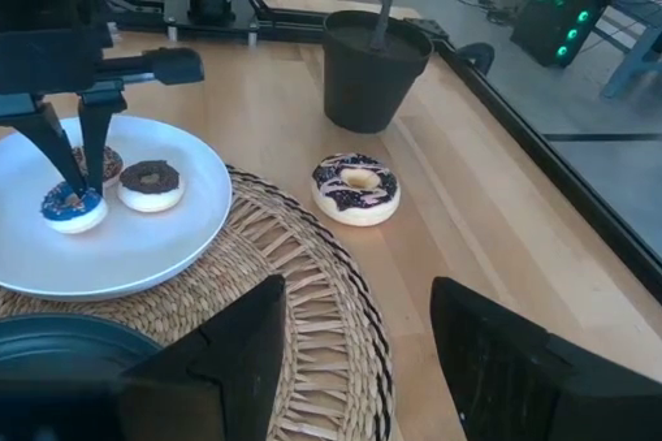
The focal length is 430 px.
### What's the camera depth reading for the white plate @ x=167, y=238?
32.4 cm

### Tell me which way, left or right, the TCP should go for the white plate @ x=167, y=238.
left

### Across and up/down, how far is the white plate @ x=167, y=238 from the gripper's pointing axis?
12.9 cm to the left, 6.1 cm down

